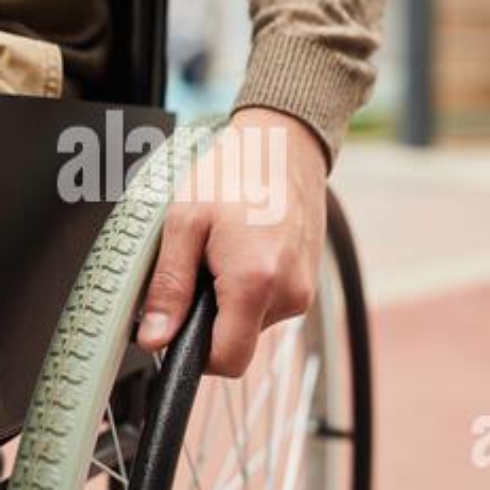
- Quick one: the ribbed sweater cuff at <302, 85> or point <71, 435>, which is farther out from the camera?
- the ribbed sweater cuff at <302, 85>
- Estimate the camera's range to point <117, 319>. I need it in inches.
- around 41in
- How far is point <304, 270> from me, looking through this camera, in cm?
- around 109cm
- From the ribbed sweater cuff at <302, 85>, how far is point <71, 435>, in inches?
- around 12in
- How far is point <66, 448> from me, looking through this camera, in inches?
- around 39in
